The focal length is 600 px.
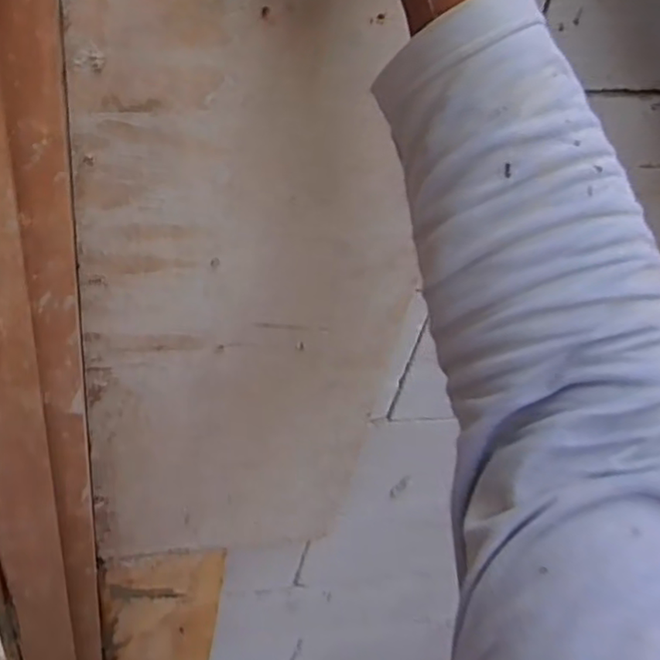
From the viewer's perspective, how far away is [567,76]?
27.1 cm

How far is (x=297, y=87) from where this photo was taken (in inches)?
16.19

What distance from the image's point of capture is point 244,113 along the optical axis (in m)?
0.412

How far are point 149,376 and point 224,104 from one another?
0.938 feet

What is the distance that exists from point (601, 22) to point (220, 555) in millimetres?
746

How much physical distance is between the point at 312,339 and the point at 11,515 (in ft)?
1.197

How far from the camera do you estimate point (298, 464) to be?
2.412 ft

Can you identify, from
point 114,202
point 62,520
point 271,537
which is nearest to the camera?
point 114,202

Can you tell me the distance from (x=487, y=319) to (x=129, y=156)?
10.53 inches

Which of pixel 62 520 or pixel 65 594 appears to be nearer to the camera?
pixel 62 520

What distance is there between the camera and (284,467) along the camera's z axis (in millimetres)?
731

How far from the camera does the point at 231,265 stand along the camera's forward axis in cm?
50.4

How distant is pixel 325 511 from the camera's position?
32.59 inches

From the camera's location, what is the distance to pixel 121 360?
54.4 centimetres

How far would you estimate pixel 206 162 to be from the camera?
0.425 m

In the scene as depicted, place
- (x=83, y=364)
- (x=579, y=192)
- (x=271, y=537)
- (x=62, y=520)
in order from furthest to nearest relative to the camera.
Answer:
(x=271, y=537) → (x=62, y=520) → (x=83, y=364) → (x=579, y=192)

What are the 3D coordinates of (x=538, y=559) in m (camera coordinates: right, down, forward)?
(0.074, 0.085, 0.268)

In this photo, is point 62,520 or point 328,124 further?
point 62,520

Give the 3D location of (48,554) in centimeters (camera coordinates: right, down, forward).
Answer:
(-32.4, 25.5, 66.0)

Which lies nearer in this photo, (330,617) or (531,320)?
(531,320)

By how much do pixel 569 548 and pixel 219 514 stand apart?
1.901 ft

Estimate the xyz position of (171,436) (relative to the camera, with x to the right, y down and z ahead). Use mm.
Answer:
(-175, 112, 635)

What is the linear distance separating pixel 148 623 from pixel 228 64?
0.836m
